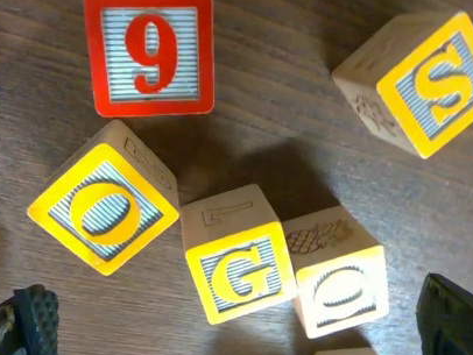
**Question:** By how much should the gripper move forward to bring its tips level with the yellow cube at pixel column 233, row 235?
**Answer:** 2.2 cm

